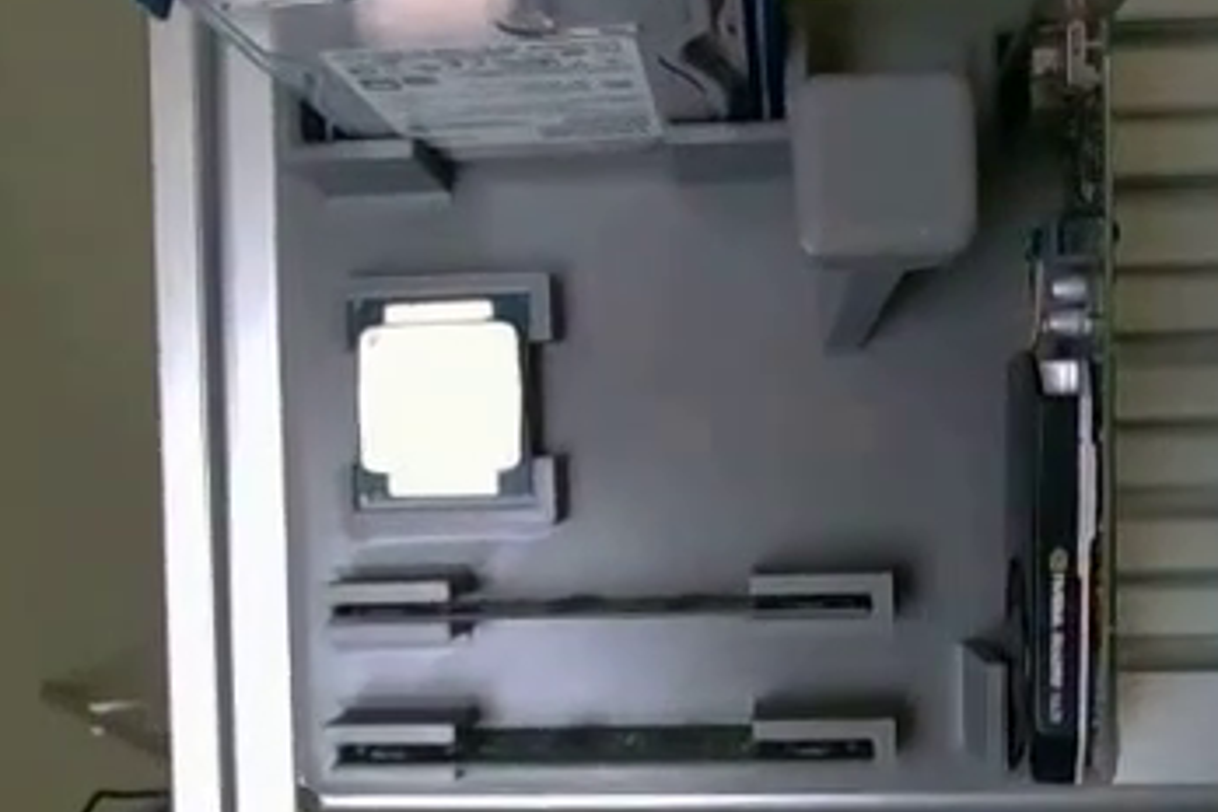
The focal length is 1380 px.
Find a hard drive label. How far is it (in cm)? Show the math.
Pixel: (558, 92)
Edge pixels: (365, 104), (648, 86)
Span in pixels = √((648 - 365)² + (104 - 86)²) = 284 px
Physical span ≈ 6.3 cm
Depth = focal length · physical span / span in pixels = 1380 · 6.3 / 284 = 30.6 cm
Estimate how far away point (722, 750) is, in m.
0.352
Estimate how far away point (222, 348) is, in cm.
38.4
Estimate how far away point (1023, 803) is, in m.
0.364
